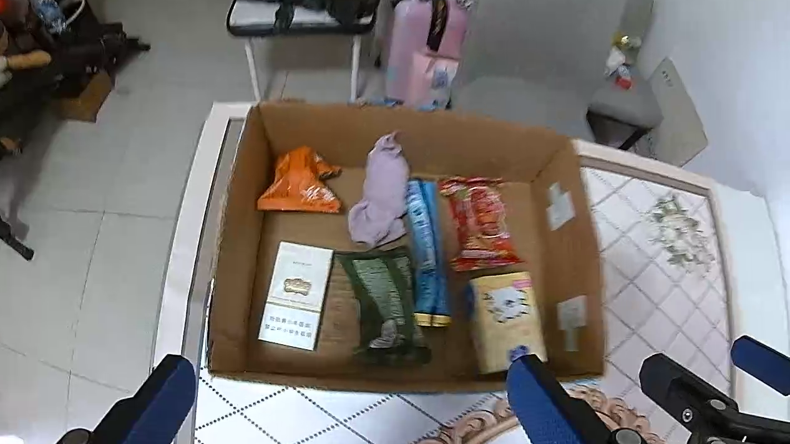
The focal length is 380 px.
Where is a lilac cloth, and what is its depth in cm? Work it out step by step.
Position in the image: (382, 193)
Edges: (375, 247), (382, 136)
Size in the image = √((382 - 375)² + (247 - 136)²) = 111 px
Physical size ≈ 11.0 cm
Depth = focal length · physical size / size in the image = 380 · 11.0 / 111 = 37.7 cm
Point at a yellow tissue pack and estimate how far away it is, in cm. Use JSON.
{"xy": [507, 320], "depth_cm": 32.9}
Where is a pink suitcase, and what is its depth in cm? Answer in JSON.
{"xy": [422, 46], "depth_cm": 96.8}
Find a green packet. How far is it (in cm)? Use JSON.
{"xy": [385, 308], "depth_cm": 33.5}
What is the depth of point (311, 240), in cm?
40.2
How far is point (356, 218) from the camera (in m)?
0.386
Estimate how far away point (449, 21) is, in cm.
89.8
